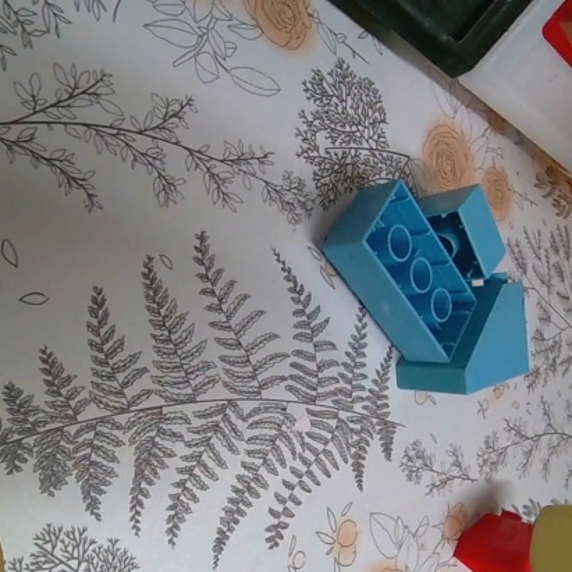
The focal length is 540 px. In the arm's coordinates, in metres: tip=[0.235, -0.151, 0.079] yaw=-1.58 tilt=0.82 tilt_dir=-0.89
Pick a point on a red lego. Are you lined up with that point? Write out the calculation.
Red lego: pixel (494, 546)
Going straight down, the gripper lands at: (107, 471)
Offset right in the picture ~ 0.171 m
Offset up in the picture ~ -0.056 m
Picture right, in the arm's axes = (cos(yaw), sin(yaw)) = (cos(-1.58), sin(-1.58)) = (-0.009, -1.000)
Picture up, in the arm's axes = (-sin(yaw), cos(yaw)) = (1.000, -0.009)
Move = offset right * picture right + offset up * picture up = 0.171 * (-0.009, -1.000) + (-0.056) * (1.000, -0.009) = (-0.058, -0.170) m
Target = tip + move = (0.235, -0.151) + (-0.058, -0.170) = (0.177, -0.321) m
Distance to move = sqrt((-0.058)**2 + (-0.170)**2) = 0.180 m
Lined up (within 0.02 m)? 0.180 >= 0.02, so no
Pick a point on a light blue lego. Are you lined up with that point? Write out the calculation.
Light blue lego: pixel (416, 260)
Going straight down, the gripper lands at: (107, 471)
Offset right in the picture ~ 0.105 m
Offset up in the picture ~ 0.063 m
Picture right, in the arm's axes = (cos(yaw), sin(yaw)) = (cos(-1.58), sin(-1.58)) = (-0.009, -1.000)
Picture up, in the arm's axes = (-sin(yaw), cos(yaw)) = (1.000, -0.009)
Move = offset right * picture right + offset up * picture up = 0.105 * (-0.009, -1.000) + 0.063 * (1.000, -0.009) = (0.062, -0.106) m
Target = tip + move = (0.235, -0.151) + (0.062, -0.106) = (0.297, -0.257) m
Distance to move = sqrt(0.062**2 + (-0.106)**2) = 0.123 m
Lined up (within 0.02 m)? 0.123 >= 0.02, so no
